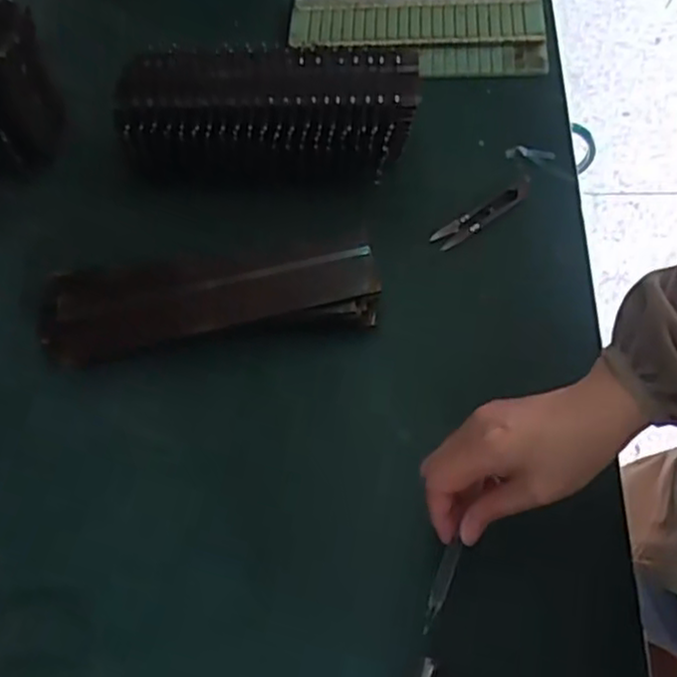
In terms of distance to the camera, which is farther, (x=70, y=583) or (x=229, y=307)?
(x=229, y=307)

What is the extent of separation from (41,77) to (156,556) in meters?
0.431

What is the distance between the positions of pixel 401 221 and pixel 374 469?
0.232 meters

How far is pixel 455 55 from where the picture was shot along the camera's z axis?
2.442 feet

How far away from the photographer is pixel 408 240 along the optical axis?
640 mm

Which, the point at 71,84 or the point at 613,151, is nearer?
the point at 71,84

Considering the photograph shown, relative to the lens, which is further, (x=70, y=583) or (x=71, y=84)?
(x=71, y=84)

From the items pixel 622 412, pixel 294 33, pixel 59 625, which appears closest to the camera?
pixel 622 412

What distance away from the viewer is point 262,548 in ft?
1.734

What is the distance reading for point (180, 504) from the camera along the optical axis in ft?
1.800

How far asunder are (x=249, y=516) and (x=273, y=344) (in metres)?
0.138

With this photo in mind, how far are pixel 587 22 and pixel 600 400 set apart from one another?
5.460 feet

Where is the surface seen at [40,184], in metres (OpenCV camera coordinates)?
(-0.291, -0.150, 0.707)

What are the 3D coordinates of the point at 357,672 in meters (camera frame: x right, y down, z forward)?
(0.013, 0.228, 0.495)

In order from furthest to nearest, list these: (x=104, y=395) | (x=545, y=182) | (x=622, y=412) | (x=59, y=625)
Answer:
(x=545, y=182)
(x=104, y=395)
(x=59, y=625)
(x=622, y=412)

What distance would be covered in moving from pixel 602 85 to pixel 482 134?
1178 millimetres

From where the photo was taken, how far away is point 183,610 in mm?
518

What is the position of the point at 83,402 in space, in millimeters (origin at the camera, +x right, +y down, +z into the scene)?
(-207, 52, 588)

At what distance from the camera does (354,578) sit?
0.514 metres

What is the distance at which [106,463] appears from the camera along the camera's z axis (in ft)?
1.869

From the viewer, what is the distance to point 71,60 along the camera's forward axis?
754mm

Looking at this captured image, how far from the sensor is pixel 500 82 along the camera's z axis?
2.414ft

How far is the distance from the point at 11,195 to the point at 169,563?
0.399 m
